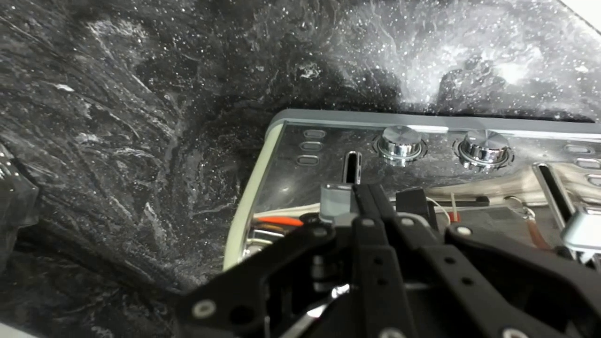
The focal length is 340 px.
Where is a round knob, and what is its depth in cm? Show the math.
Position in the image: (399, 143)
Edges: (378, 142), (420, 142)
Apparent size = 420 − 378 = 42 px
True size ≈ 3.0 cm
Depth = focal length × true size / apparent size = 340 × 3.0 / 42 = 24.3 cm
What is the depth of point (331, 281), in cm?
12.3
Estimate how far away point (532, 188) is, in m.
0.223
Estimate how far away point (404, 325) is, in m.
0.071
